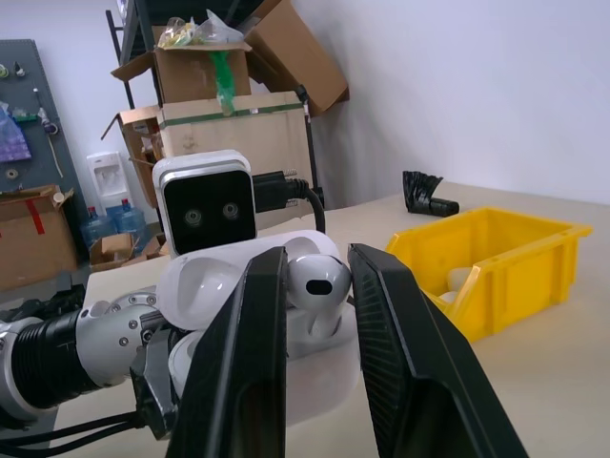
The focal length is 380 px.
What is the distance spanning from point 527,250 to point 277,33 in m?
0.83

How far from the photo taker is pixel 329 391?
0.11 m

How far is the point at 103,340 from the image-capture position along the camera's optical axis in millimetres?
219

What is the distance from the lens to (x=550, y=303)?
1.236 feet

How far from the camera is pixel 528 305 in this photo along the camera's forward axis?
36.3cm

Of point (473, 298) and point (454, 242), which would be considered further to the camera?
point (454, 242)

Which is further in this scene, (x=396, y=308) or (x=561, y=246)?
(x=561, y=246)

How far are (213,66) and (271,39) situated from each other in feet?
0.53

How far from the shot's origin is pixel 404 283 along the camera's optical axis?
74mm

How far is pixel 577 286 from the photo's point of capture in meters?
0.40

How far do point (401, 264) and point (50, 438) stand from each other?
284 millimetres

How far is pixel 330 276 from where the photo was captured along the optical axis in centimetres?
9.5

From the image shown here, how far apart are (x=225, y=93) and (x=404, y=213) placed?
0.51m

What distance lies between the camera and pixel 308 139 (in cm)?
98.1

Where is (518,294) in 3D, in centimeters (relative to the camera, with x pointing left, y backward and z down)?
(-20.7, -35.2, 6.2)

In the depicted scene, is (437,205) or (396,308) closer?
(396,308)

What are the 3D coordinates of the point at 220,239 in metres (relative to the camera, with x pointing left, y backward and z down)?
(0.038, -0.183, 0.005)

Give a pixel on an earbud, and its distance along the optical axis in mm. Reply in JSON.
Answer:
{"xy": [319, 282], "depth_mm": 95}
